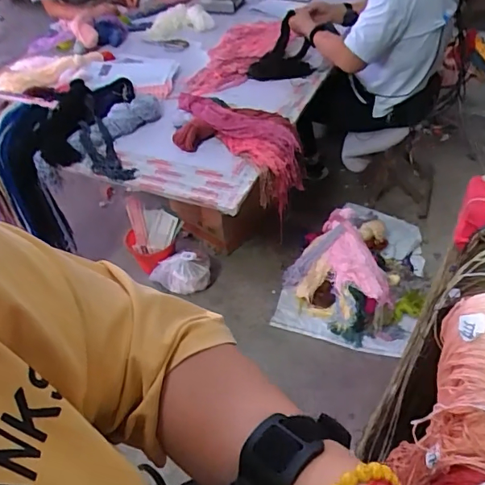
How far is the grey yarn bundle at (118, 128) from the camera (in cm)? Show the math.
Edges: (79, 165), (159, 100)
Real size ≈ 28.7 cm
Size in the image = sqrt((159 - 79)^2 + (165 - 100)^2) = 103 px
Focal length ≈ 470 px
Distance from the camera = focal length * real size / size in the image = 470 * 28.7 / 103 = 131.0 cm
